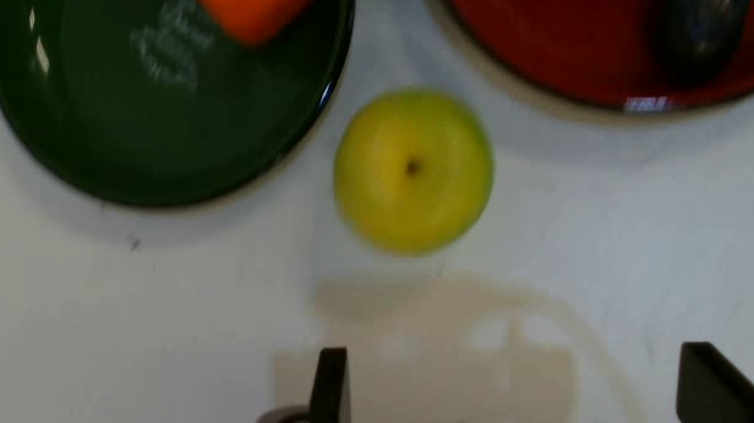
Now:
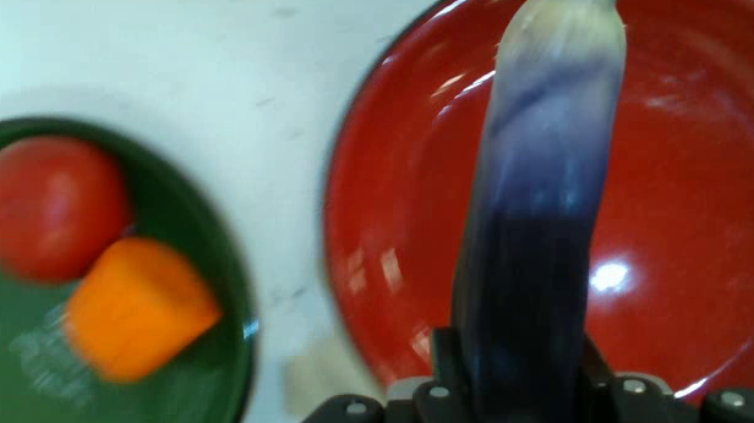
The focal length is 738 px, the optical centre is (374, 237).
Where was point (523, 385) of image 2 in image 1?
out of view
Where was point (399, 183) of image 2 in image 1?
out of view
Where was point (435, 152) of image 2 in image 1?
out of view
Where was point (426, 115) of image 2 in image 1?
out of view
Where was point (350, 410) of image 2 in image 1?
out of view
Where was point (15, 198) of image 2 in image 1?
out of view
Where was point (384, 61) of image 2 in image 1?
out of view
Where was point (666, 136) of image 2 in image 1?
out of view
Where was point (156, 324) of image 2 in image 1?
out of view
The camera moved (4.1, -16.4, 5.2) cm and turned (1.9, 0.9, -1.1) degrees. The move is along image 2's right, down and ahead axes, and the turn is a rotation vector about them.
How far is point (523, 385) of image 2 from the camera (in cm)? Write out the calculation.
Same point in image 1: out of view, so can't triangulate
Depth by eye ≈ 14.8 cm
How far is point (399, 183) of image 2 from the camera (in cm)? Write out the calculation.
Same point in image 1: out of view, so can't triangulate
Depth by eye ≈ 35.9 cm
